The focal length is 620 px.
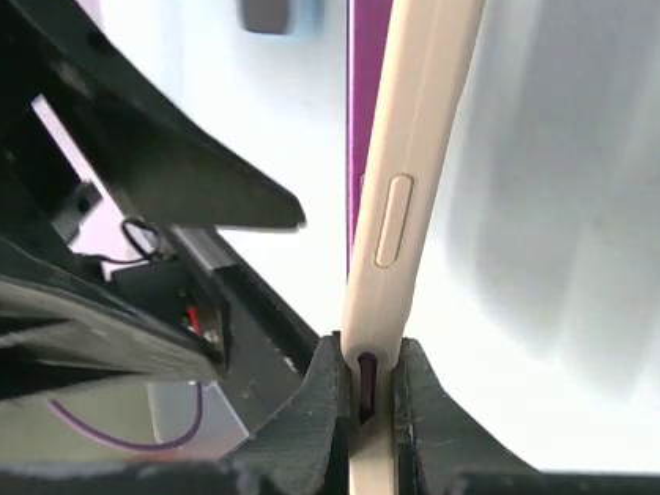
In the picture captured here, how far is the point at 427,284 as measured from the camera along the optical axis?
0.250m

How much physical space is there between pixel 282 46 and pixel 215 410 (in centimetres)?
38.8

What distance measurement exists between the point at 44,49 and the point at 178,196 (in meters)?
0.057

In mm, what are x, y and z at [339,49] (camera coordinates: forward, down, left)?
(277, -87, -5)

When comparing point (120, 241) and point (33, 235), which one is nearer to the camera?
point (33, 235)

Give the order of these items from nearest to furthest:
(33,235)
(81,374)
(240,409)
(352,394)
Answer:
(352,394)
(81,374)
(33,235)
(240,409)

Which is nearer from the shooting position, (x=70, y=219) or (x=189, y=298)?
(x=70, y=219)

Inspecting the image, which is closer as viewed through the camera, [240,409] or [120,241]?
[240,409]

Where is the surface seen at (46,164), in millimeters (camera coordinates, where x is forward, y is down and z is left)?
(230, -29, 101)

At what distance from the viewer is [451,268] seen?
0.766ft

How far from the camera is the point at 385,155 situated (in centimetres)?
9.1

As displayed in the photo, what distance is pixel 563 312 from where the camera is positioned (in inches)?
7.30

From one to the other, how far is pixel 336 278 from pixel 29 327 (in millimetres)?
176

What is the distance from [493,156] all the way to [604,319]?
0.064 metres

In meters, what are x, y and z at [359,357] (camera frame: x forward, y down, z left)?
(0.119, 0.021, -0.006)

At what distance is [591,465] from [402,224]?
13.6cm

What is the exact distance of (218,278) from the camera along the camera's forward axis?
514 mm

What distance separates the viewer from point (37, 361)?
0.185 meters

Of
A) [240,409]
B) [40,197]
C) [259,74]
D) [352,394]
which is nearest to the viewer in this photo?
[352,394]

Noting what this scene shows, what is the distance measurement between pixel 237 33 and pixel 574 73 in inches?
10.09

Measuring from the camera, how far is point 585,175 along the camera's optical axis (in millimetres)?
169

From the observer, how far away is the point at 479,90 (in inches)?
7.90

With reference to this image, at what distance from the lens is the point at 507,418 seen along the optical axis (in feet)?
0.720
